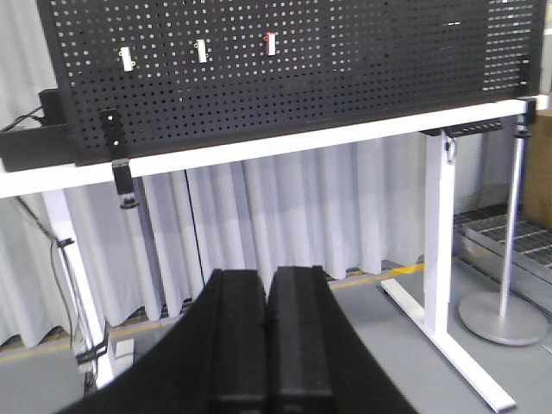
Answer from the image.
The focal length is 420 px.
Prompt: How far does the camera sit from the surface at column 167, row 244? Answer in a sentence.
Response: Seen from the camera, the surface at column 167, row 244 lies at a depth of 157.4 cm.

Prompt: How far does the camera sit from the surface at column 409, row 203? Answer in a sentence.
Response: Seen from the camera, the surface at column 409, row 203 lies at a depth of 179.2 cm.

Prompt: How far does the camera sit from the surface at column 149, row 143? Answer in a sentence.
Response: Seen from the camera, the surface at column 149, row 143 lies at a depth of 78.1 cm.

